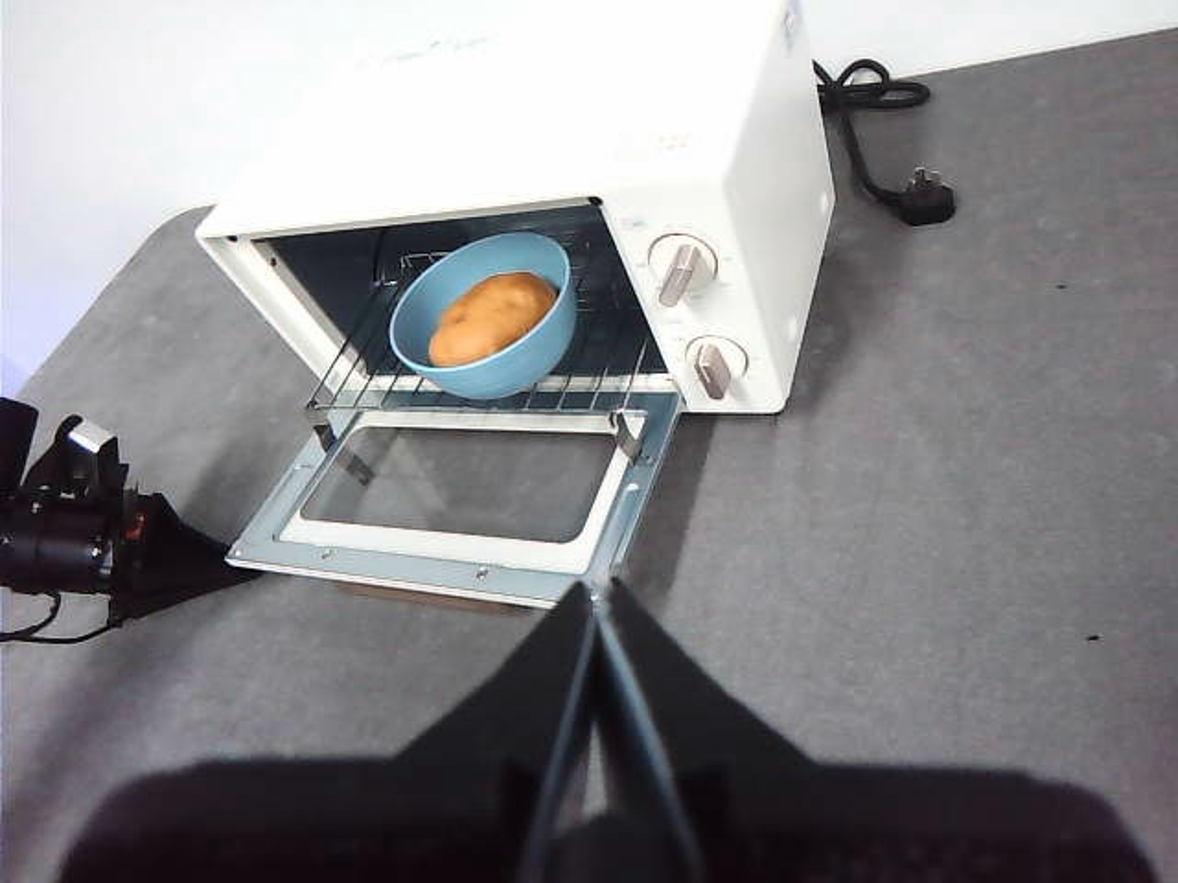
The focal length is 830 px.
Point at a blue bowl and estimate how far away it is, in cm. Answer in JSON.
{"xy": [518, 366], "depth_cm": 48.4}
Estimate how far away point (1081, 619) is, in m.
0.404
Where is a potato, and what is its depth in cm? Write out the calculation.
Position in the image: (501, 308)
Edges: (428, 357), (543, 280)
Apparent size = √((543 - 428)² + (357 - 280)²) = 138 px
Real size ≈ 8.4 cm
Distance from the camera = focal length · real size / apparent size = 830 · 8.4 / 138 = 50.5 cm
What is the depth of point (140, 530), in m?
0.539
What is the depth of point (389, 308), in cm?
59.5
